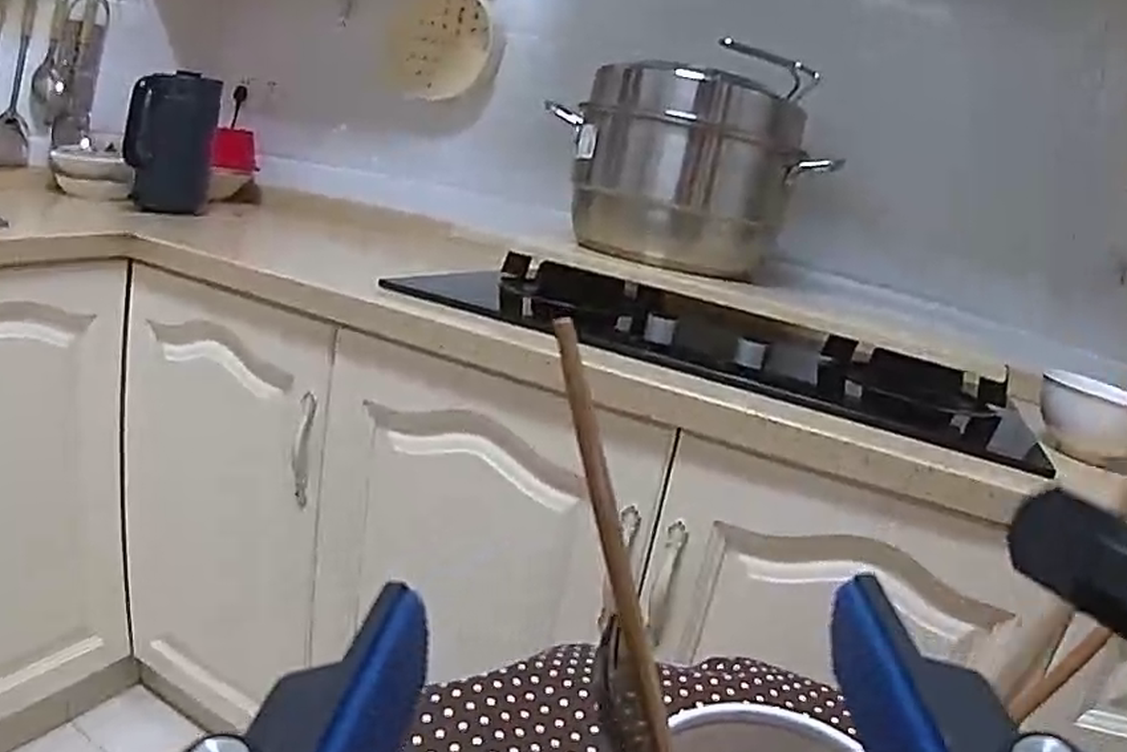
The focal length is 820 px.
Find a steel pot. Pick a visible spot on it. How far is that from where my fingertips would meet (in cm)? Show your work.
Where the fingertips would meet: pixel (623, 603), depth ≈ 13.1 cm
Steel pot: pixel (688, 157), depth ≈ 93.2 cm
Ahead = object depth − fingertip depth = 93.2 − 13.1 = 80.1 cm
Right of the fingertips ≈ 7.4 cm
Down from the fingertips ≈ -30.7 cm
Straight-line distance = √(ahead² + right² + down²) = √(80.1² + 7.4² + (-30.7)²) = 86.1 cm
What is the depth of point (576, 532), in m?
0.805
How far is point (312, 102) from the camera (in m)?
1.530
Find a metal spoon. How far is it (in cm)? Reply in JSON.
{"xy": [9, 133], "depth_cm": 115.4}
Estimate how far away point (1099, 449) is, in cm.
78.6
